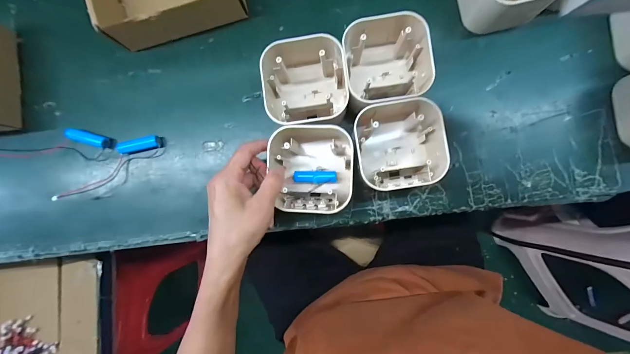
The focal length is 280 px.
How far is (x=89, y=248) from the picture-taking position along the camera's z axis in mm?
352

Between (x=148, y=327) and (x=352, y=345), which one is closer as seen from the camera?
(x=352, y=345)

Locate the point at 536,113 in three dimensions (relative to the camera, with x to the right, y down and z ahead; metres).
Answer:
(0.261, -0.075, 0.327)

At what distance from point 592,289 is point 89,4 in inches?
57.55

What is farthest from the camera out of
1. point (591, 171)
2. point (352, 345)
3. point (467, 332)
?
point (591, 171)

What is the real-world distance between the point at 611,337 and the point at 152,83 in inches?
46.47

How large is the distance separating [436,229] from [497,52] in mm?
326

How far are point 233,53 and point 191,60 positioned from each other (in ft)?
0.182

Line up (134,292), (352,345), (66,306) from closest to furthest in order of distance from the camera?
(352,345), (66,306), (134,292)

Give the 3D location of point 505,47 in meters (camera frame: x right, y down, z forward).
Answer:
(0.227, -0.154, 0.332)

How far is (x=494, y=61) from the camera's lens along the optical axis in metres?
0.333

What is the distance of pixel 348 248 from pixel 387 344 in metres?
0.324

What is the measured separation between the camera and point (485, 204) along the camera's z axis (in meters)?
0.328

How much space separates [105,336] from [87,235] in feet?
1.051

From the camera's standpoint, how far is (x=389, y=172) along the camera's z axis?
333 millimetres

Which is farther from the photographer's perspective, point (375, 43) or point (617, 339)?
point (617, 339)

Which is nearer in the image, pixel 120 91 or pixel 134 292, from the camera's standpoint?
pixel 120 91

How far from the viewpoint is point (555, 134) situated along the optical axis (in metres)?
0.324

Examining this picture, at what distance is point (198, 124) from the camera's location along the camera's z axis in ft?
1.167

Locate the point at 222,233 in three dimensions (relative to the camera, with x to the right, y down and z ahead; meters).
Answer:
(-0.084, 0.051, 0.252)

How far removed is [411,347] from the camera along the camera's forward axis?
24.5 centimetres

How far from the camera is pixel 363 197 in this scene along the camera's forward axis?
1.110 feet

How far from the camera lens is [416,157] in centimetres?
33.3
